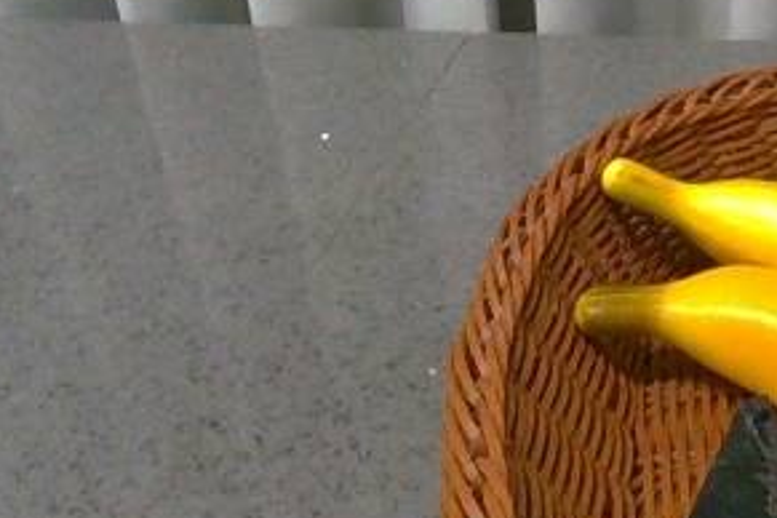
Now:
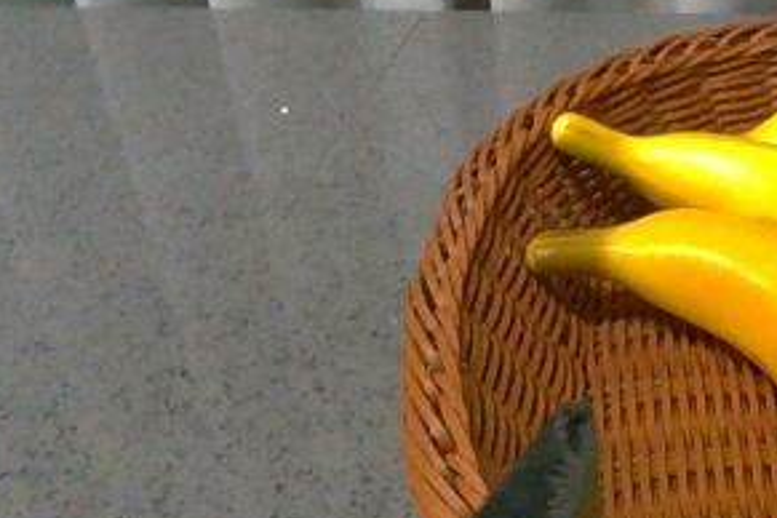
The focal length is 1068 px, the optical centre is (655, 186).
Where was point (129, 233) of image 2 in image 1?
[163, 267]
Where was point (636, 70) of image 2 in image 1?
[692, 111]
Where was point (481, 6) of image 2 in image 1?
[527, 28]
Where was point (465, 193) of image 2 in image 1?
[512, 246]
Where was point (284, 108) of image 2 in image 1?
[324, 134]
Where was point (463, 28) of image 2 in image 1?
[508, 51]
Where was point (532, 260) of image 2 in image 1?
[581, 318]
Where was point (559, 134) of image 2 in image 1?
[610, 182]
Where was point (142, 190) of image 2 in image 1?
[178, 220]
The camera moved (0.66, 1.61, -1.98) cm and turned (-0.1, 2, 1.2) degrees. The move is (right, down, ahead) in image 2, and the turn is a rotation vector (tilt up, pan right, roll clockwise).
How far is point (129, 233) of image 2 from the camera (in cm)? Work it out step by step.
Match in image 1: (163, 267)
Lens distortion: small
With the camera's turn undone = (163, 267) rotated by (0.1, -2, -1.2) degrees = (119, 277)
Disparity in y = 277 - 233 = 44 px
Pixels from centre = 277 - 186 = 91 px
Depth = (focal length * move down - pixels from centre * move ahead) / disparity = (1068 * 1.61 - 91 * (-1.98)) / 44 = (1719.48 - (-180.18)) / 44 = 1899.66 / 44 = 43.2 cm
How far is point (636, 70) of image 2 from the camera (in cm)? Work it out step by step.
Match in image 1: (692, 111)
Lens distortion: small
With the camera's turn undone = (692, 111) rotated by (0.1, -2, -1.2) degrees = (653, 109)
Disparity in y = 109 - 70 = 39 px
Pixels from centre = 109 - 186 = -77 px
Depth = (focal length * move down - pixels from centre * move ahead) / disparity = (1068 * 1.61 - (-77) * (-1.98)) / 39 = (1719.48 - 152.46) / 39 = 1567.02 / 39 = 40.2 cm
